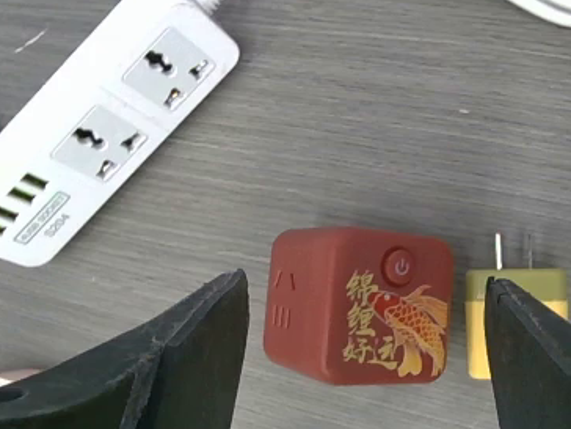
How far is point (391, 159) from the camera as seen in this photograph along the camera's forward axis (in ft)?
0.95

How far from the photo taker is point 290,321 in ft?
0.78

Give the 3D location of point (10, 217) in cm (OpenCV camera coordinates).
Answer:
(-12.9, 0.2, 31.2)

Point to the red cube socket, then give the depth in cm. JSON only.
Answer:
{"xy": [358, 313], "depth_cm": 21.6}

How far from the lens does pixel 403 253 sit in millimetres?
223

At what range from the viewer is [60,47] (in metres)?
0.37

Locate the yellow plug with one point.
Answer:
(479,340)

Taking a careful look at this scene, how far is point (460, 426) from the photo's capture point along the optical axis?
264 mm

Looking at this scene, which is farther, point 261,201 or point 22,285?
point 22,285

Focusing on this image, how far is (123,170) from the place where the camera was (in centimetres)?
32.4

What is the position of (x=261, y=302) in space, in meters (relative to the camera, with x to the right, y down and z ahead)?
(-0.011, 0.043, 0.307)

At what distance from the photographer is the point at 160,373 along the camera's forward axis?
0.307ft

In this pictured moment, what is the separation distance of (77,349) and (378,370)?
189 millimetres

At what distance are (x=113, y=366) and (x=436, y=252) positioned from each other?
0.534ft

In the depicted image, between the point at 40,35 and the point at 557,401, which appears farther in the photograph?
the point at 40,35

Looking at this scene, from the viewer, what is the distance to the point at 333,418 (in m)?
0.29

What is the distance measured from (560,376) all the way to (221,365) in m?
0.07

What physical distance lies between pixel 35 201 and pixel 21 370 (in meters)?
0.10

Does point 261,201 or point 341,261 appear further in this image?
point 261,201
